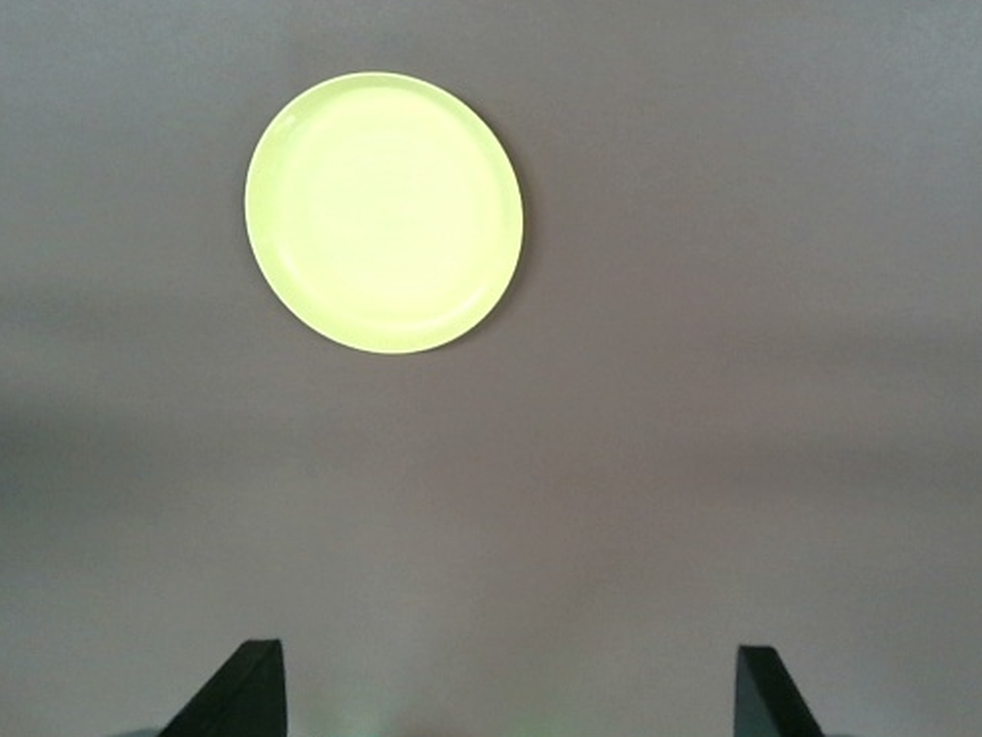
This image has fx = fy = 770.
Camera view: the yellow plate at (381,203) left or right of the gripper? left
Given the gripper's current pointing direction, how far ahead of the fingertips is the yellow plate at (381,203), in millimetres? Roughly 379 millimeters ahead of the tips.
camera view, up or down, to get the fingers pointed at the yellow plate at (381,203) Move the hand up.
